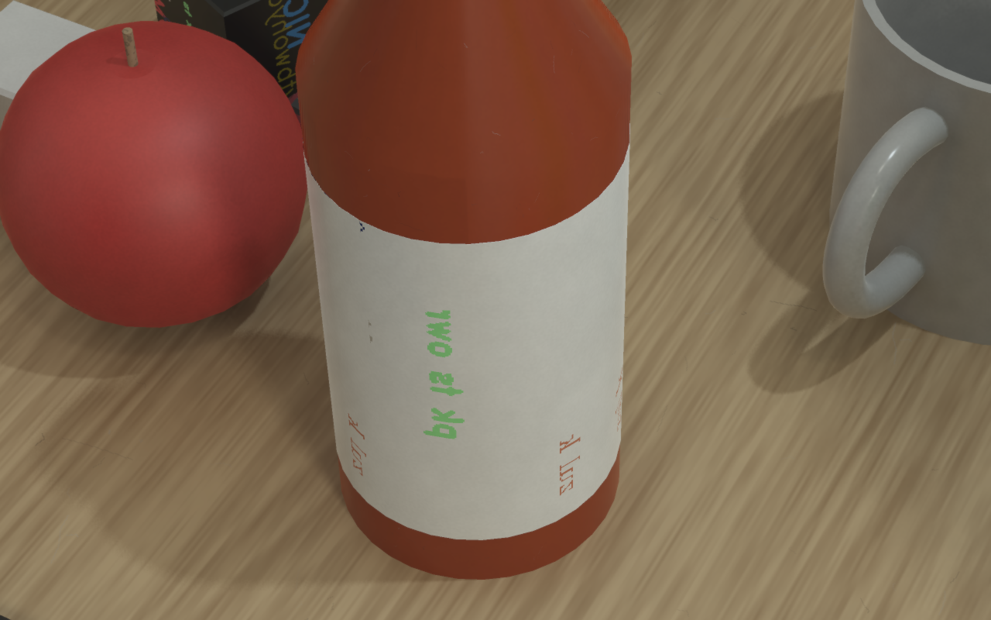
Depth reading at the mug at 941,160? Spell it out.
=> Twenty-one inches
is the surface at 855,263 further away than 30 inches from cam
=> Nope
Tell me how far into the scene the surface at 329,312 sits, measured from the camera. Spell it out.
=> Nineteen inches
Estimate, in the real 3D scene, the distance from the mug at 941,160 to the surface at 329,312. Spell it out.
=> Six inches
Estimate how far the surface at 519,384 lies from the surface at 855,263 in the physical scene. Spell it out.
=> Four inches
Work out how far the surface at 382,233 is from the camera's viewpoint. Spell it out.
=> Seventeen inches
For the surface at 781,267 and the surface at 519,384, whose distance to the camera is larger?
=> The surface at 781,267
